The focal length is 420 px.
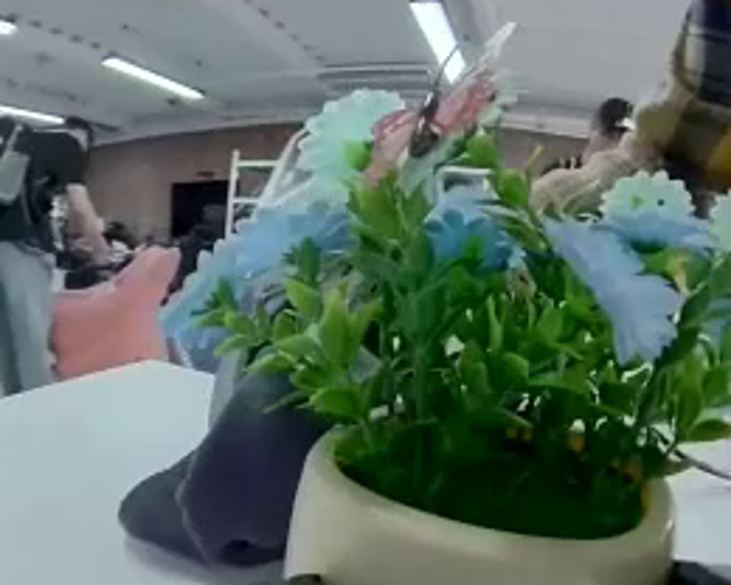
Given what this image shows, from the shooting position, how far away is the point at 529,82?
405.2 cm

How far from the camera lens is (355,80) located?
4412 millimetres

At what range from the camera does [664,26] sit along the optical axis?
2.44 metres

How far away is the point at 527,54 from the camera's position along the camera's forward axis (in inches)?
138.77

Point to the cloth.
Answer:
(229,471)

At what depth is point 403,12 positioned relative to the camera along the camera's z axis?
3.29 meters

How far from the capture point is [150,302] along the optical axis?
2.41 m

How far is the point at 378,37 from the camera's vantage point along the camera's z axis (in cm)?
380.7
